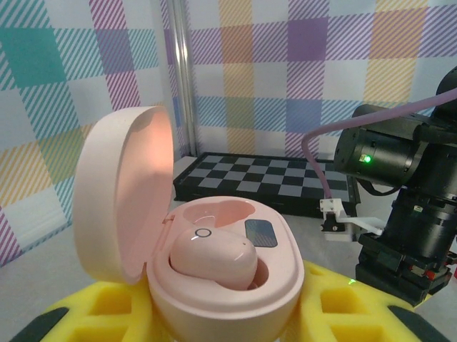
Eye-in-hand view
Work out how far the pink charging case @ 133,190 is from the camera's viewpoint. approximately 7.8cm
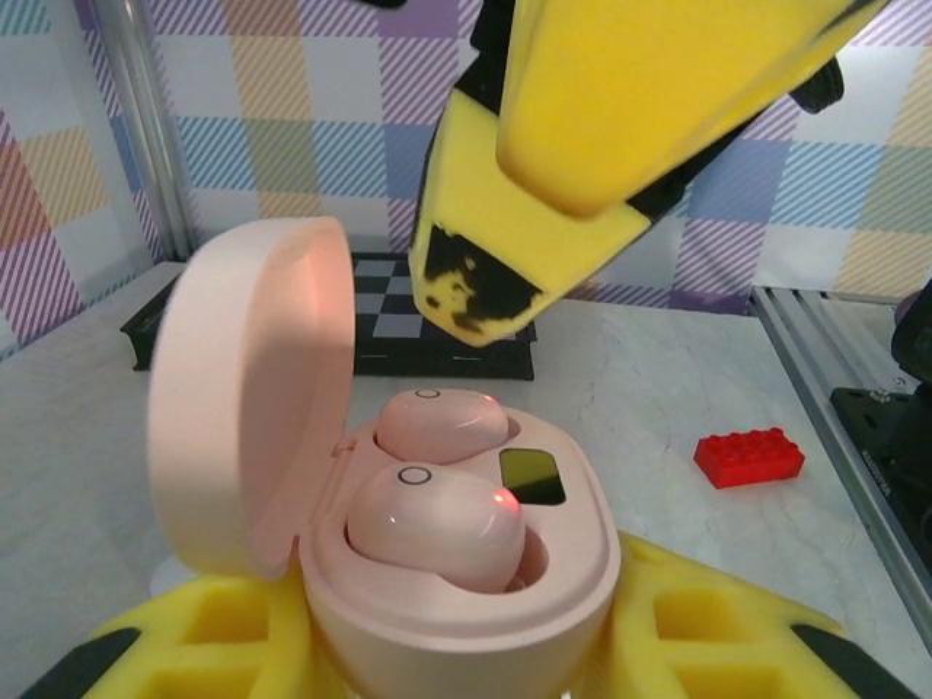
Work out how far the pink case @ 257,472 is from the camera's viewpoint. approximately 7.1cm
